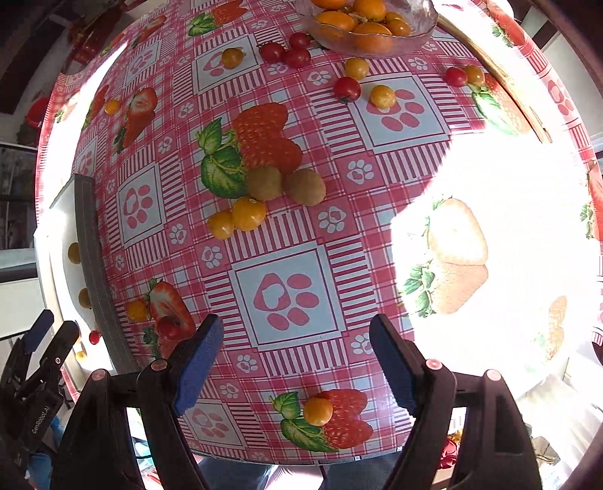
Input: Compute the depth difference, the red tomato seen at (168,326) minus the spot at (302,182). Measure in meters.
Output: 0.032 m
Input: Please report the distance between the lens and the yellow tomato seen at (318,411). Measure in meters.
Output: 0.151 m
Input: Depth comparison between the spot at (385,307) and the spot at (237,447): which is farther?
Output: the spot at (237,447)
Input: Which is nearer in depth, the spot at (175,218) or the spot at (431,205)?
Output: the spot at (431,205)
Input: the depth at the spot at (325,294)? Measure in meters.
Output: 0.161 m
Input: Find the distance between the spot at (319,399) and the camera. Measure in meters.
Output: 0.160 m
